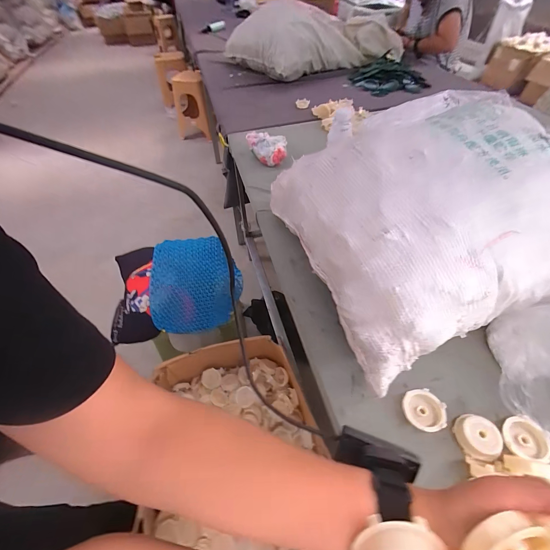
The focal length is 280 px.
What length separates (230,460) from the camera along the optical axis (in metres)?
0.206

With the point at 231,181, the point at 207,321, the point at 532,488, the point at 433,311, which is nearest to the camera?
the point at 532,488

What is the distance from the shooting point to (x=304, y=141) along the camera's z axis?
1136 mm

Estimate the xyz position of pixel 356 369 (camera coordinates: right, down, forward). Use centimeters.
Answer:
(13.8, 16.0, 47.6)

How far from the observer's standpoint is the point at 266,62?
1.330 metres

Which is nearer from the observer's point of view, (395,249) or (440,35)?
(395,249)

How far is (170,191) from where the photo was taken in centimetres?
212.8

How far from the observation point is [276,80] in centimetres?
147.5

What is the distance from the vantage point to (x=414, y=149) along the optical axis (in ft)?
1.358

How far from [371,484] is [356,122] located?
1195mm

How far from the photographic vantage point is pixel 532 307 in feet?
1.421

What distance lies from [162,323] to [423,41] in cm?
182.7

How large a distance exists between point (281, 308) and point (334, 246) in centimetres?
93.9

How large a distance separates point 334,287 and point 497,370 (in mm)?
305

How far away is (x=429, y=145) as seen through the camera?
415 mm

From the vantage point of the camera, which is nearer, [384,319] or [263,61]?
[384,319]

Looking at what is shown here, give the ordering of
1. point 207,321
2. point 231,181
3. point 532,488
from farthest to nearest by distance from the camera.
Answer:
point 231,181
point 207,321
point 532,488

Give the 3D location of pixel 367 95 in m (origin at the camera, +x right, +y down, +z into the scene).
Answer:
(0.422, -0.821, 1.313)

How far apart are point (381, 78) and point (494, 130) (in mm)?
1116

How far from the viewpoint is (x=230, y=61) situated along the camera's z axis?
174.4 cm

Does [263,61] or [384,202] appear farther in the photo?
[263,61]

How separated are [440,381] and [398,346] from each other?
5.94 inches

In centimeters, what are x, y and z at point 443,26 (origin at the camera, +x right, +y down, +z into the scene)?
(80.5, -118.7, 137.9)
